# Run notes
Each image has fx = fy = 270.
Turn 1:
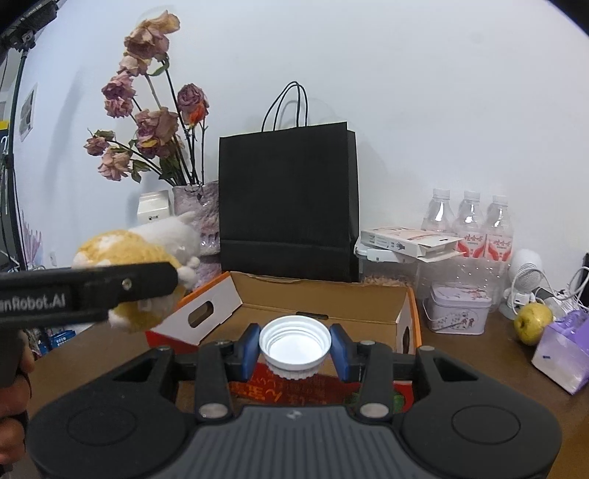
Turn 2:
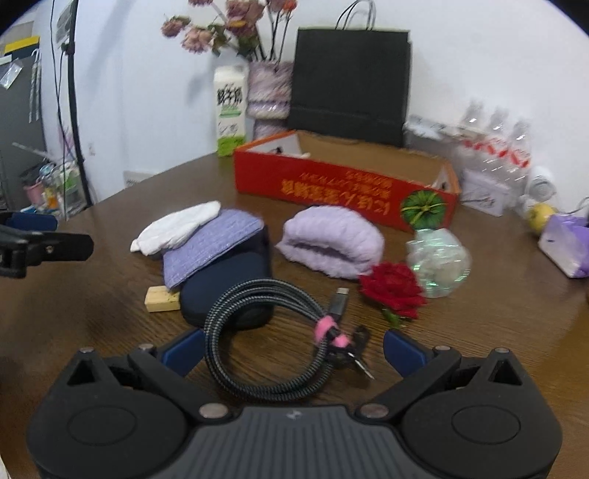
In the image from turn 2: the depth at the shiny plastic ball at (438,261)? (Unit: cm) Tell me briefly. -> Somewhere near 21.9cm.
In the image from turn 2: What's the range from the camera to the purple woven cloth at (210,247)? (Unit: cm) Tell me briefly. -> 22.4cm from the camera.
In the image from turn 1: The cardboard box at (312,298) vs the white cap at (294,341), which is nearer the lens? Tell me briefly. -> The white cap.
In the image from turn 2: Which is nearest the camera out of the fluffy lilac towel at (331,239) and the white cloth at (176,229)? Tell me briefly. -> The fluffy lilac towel sits closer.
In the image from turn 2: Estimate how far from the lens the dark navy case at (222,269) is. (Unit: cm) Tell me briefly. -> Around 22.1cm.
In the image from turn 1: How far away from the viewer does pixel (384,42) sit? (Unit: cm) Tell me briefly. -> Pixel (384,42) sits about 39.3cm away.
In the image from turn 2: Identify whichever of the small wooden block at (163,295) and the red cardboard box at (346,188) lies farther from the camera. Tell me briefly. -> The red cardboard box, by depth.
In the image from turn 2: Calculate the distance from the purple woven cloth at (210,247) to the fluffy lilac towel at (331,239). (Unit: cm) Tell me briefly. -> The distance is about 10.4cm.
